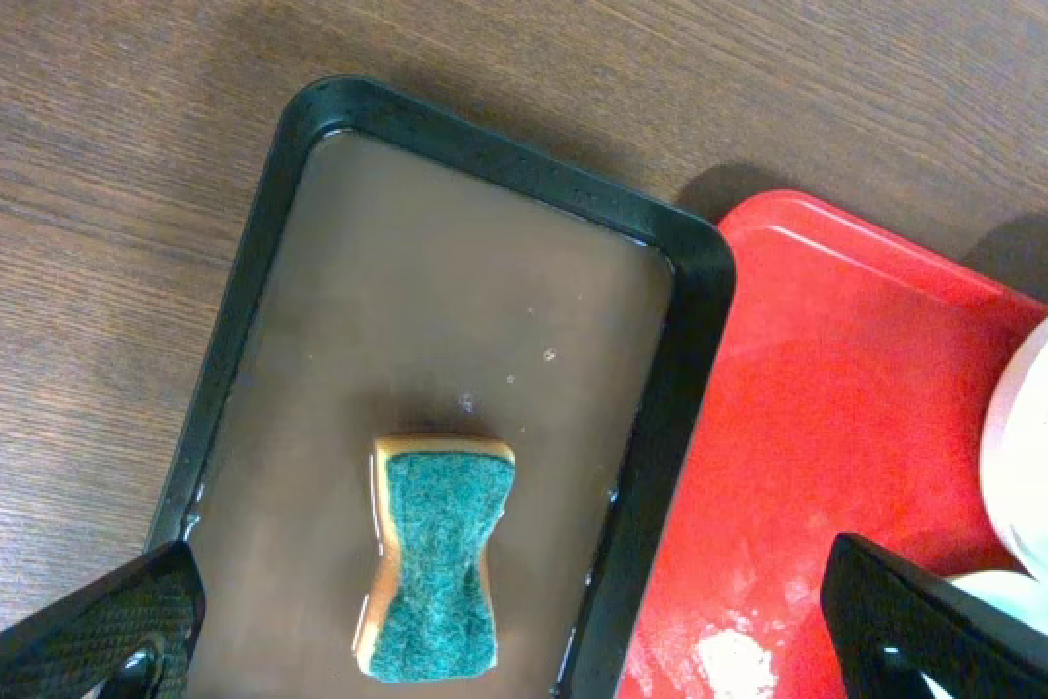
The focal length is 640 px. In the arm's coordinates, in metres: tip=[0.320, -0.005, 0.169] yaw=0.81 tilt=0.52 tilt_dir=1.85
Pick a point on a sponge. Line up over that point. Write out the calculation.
Sponge: at (443, 475)
Where the gripper would land: (397, 424)
Error right in the image ~ 0.015 m
Error up in the image ~ -0.016 m
Image right, in the arm's axes = (cos(yaw), sin(yaw)) = (cos(0.81), sin(0.81)) = (0.689, 0.724)
Image up, in the arm's axes = (-sin(yaw), cos(yaw)) = (-0.724, 0.689)
Move = error right * image right + error up * image up = 0.015 * (0.689, 0.724) + (-0.016) * (-0.724, 0.689) = (0.022, 0.000) m
New position = tip + move = (0.320, -0.005) + (0.022, 0.000) = (0.342, -0.005) m
Length of the move = sqrt(0.022**2 + 0.000**2) = 0.022 m
Already lined up (within 0.02 m)? 0.022 >= 0.02, so no
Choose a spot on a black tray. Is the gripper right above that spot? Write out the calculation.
Black tray: at (356, 104)
Where the gripper would land: (397, 424)
Error right in the image ~ -0.018 m
Error up in the image ~ 0.122 m
Image right, in the arm's axes = (cos(yaw), sin(yaw)) = (cos(0.81), sin(0.81)) = (0.689, 0.724)
Image up, in the arm's axes = (-sin(yaw), cos(yaw)) = (-0.724, 0.689)
Move = error right * image right + error up * image up = -0.018 * (0.689, 0.724) + 0.122 * (-0.724, 0.689) = (-0.101, 0.071) m
New position = tip + move = (0.320, -0.005) + (-0.101, 0.071) = (0.219, 0.066) m
Length of the move = sqrt((-0.101)**2 + 0.071**2) = 0.123 m
Lined up (within 0.02 m)? 0.123 >= 0.02, so no
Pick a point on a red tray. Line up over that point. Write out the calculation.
Red tray: at (873, 336)
Where the gripper would land: (397, 424)
Error right in the image ~ 0.250 m
Error up in the image ~ 0.039 m
Image right, in the arm's axes = (cos(yaw), sin(yaw)) = (cos(0.81), sin(0.81)) = (0.689, 0.724)
Image up, in the arm's axes = (-sin(yaw), cos(yaw)) = (-0.724, 0.689)
Move = error right * image right + error up * image up = 0.250 * (0.689, 0.724) + 0.039 * (-0.724, 0.689) = (0.144, 0.208) m
New position = tip + move = (0.320, -0.005) + (0.144, 0.208) = (0.464, 0.203) m
Length of the move = sqrt(0.144**2 + 0.208**2) = 0.253 m
Already lined up (within 0.02 m)? 0.253 >= 0.02, so no
